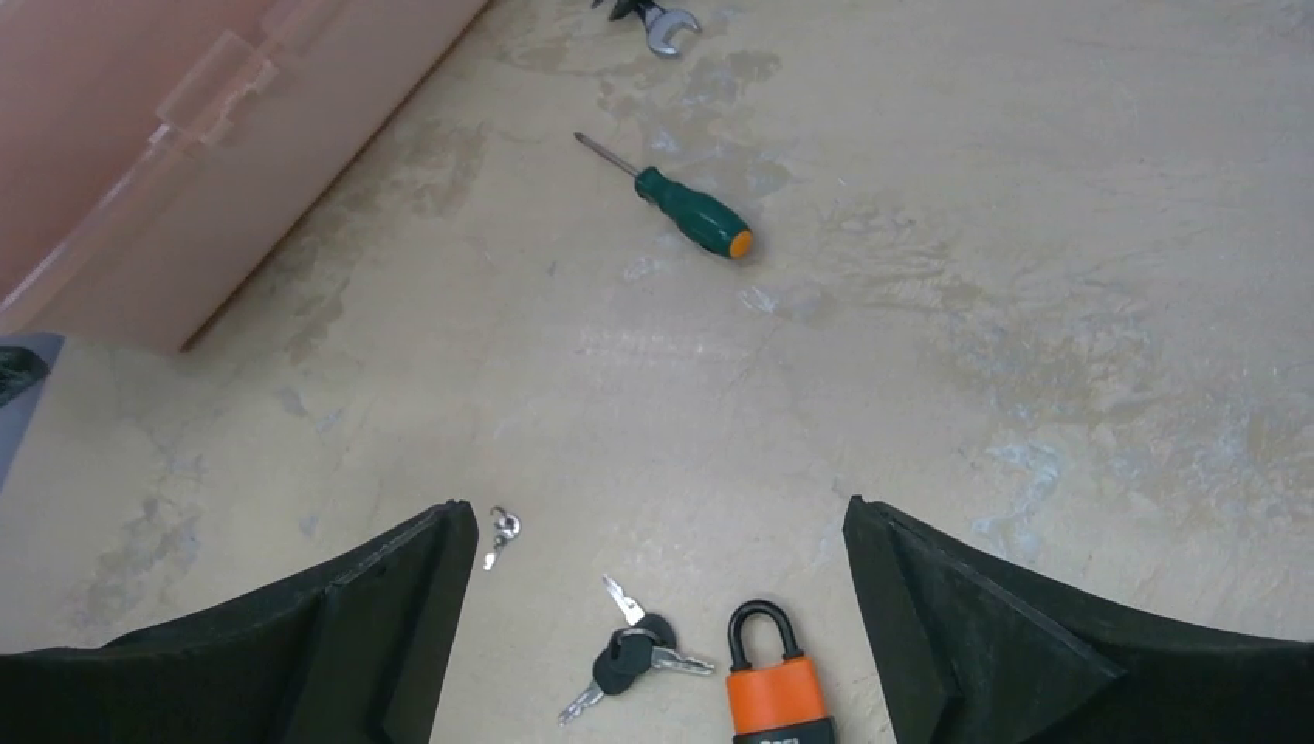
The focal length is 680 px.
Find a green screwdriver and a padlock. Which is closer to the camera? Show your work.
Green screwdriver: at (708, 223), depth ~ 37.9 cm
Padlock: at (778, 704), depth ~ 30.0 cm
Comparison: 30.0 < 37.9
Closer: padlock
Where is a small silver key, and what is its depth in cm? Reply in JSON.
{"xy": [591, 696], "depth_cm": 35.0}
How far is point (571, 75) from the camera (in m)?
0.48
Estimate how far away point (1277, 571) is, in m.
0.27
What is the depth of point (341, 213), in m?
0.52
